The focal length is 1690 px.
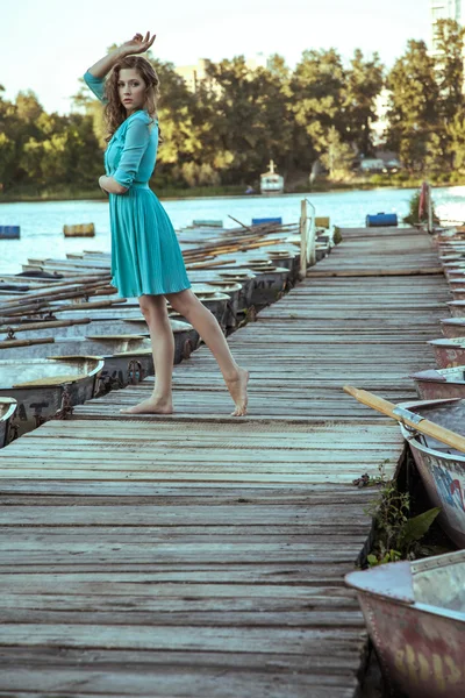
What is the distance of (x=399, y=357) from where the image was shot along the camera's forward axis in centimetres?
1172

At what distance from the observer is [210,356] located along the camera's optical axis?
1189 cm

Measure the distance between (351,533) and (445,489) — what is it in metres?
0.67

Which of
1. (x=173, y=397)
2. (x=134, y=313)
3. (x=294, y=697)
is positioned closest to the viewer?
(x=294, y=697)

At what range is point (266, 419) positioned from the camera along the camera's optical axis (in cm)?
816

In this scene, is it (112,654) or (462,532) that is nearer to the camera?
(112,654)

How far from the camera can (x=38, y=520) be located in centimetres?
584

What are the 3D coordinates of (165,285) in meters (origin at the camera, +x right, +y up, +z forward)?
(-0.29, 0.28, 7.42)

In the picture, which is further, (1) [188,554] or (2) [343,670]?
(1) [188,554]

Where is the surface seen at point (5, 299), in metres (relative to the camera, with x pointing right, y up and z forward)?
(-2.68, 0.58, 19.93)

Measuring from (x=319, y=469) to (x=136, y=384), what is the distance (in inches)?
136

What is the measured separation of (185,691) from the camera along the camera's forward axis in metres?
3.91

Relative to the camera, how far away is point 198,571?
5.04 metres

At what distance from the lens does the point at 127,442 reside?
7.55 m

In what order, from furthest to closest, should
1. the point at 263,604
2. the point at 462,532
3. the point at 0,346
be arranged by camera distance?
the point at 0,346, the point at 462,532, the point at 263,604

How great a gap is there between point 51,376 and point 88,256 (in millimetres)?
23151

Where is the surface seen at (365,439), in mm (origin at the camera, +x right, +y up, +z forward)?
(593, -401, 7533)

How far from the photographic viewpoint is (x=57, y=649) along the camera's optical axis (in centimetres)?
427

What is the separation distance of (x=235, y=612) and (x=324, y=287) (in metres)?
15.9

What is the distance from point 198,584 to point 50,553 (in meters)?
0.64

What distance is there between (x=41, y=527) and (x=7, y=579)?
0.74 m

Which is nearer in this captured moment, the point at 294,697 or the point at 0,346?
the point at 294,697

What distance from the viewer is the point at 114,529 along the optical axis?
5675 mm
